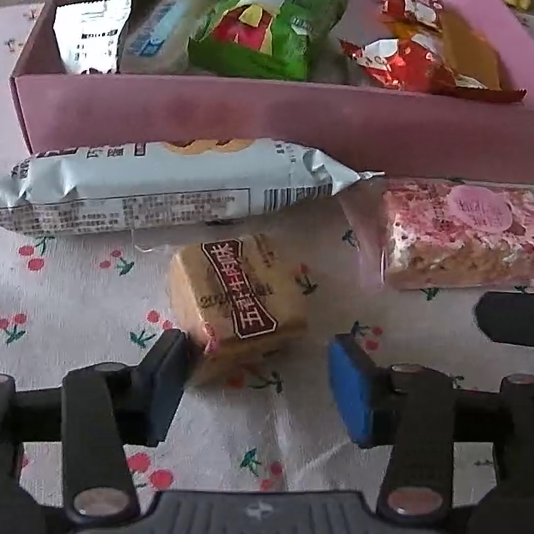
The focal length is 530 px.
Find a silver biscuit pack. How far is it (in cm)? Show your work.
Pixel: (155, 187)
Opposite edges: (153, 143), (161, 227)
Span in the image = √((161 − 153)² + (227 − 143)²) = 84 px
Real span ≈ 2.9 cm
Depth = focal length × real span ÷ span in the image = 530 × 2.9 ÷ 84 = 18.3 cm
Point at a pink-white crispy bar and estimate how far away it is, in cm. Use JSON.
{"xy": [471, 237], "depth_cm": 17.7}
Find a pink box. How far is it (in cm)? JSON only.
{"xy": [298, 126], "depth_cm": 20.1}
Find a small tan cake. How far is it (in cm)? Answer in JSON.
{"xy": [236, 298], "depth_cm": 15.2}
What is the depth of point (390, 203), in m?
0.19
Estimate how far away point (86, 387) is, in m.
0.09
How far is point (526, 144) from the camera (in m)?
0.22
